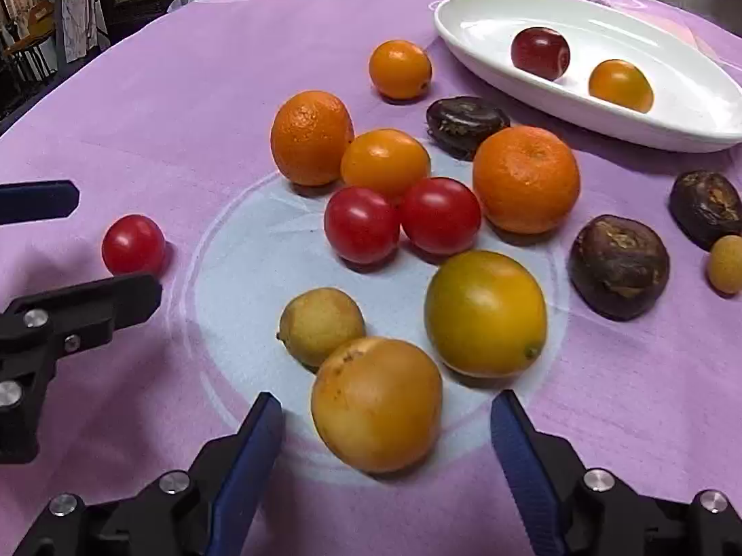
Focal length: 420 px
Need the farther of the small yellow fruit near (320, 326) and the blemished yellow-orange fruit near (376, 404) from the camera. The small yellow fruit
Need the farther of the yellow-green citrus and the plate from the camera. The plate
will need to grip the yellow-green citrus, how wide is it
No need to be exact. 4 cm
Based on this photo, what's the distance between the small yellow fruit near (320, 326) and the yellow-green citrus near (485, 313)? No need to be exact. 5 cm
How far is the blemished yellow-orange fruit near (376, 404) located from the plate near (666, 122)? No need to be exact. 19 cm
